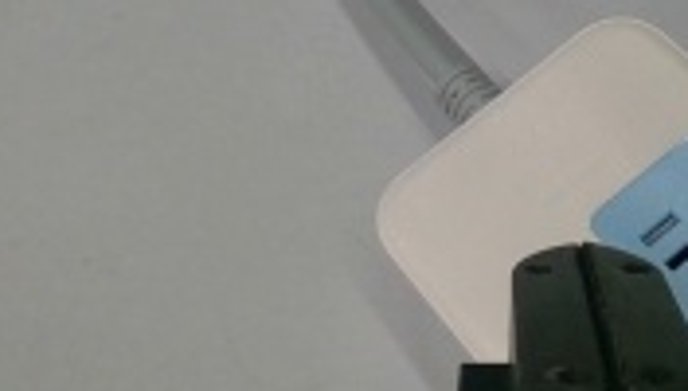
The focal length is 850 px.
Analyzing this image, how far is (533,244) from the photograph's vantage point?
0.155 meters

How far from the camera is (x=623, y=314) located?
8.2 cm

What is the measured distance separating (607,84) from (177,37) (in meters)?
0.128

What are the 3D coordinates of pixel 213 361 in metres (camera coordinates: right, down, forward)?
(-0.029, 0.038, 0.200)

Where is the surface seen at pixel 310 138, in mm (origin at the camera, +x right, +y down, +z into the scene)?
(-7, -14, 217)

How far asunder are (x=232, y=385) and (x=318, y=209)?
0.148 feet

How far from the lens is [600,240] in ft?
0.493

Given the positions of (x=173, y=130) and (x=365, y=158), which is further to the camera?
(x=173, y=130)

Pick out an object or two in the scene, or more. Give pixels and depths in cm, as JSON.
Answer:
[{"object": "strip", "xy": [584, 150], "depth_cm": 15.9}]

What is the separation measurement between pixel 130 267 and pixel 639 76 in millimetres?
129

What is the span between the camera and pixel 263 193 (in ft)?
0.703

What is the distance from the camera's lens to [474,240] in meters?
0.159

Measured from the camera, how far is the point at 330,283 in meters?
0.197

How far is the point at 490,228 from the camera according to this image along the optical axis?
15.9 centimetres

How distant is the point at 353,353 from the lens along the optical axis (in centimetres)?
18.8

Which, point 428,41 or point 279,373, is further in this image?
point 428,41

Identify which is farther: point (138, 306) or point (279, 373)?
point (138, 306)
